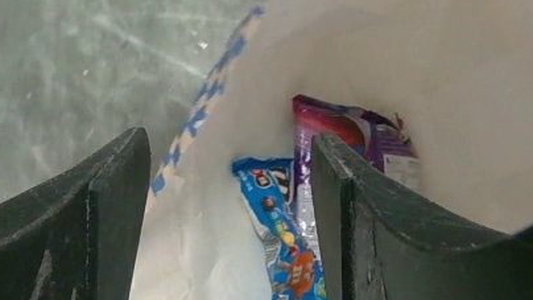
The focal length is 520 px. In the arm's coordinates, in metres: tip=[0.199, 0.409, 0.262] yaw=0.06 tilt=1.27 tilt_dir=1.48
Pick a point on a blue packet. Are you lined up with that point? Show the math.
Blue packet: at (291, 248)
Spot straight below the gripper: (94, 212)
Gap right in the picture ≈ 0.131 m
Gap up in the picture ≈ -0.023 m
Picture right, in the arm's axes = (cos(yaw), sin(yaw)) = (cos(0.06), sin(0.06)) = (0.998, 0.060)
Picture up, in the arm's axes = (-sin(yaw), cos(yaw)) = (-0.060, 0.998)
Move = gap right · picture right + gap up · picture up = 0.131 · (0.998, 0.060) + (-0.023) · (-0.060, 0.998) = (0.132, -0.015) m
New position = tip + move = (0.199, 0.409) + (0.132, -0.015) = (0.331, 0.394) m
Length of the move = √(0.132² + (-0.015)²) = 0.133 m
Lined up (within 0.02 m)? 0.133 ≥ 0.02, so no
